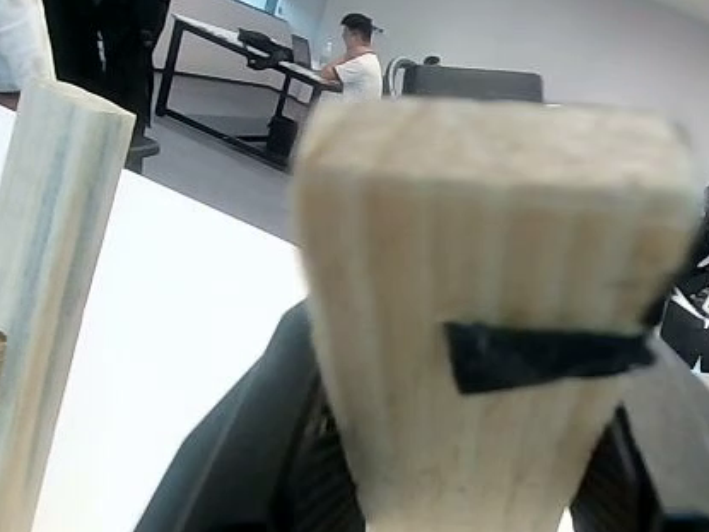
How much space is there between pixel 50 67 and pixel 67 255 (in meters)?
0.972

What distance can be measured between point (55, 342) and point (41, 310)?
1.5 cm

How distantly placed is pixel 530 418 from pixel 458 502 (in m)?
0.021

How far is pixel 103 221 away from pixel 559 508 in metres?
0.201

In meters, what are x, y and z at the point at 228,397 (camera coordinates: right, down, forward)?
(-0.016, 0.017, 0.072)

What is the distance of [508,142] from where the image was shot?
0.044 m

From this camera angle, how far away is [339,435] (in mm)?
66

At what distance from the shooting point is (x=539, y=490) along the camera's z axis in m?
0.067

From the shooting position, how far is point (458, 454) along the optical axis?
64mm

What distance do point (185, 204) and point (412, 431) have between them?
2.402 feet

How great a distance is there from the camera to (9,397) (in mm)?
222

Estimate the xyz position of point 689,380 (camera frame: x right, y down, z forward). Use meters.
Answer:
(0.043, 0.015, 0.061)

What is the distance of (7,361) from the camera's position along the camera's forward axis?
0.220 m

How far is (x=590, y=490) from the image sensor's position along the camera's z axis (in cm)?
6.3

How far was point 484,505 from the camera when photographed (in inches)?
2.78

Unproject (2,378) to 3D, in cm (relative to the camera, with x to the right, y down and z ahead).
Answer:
(-12.8, 4.2, 22.1)

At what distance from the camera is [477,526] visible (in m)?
0.075
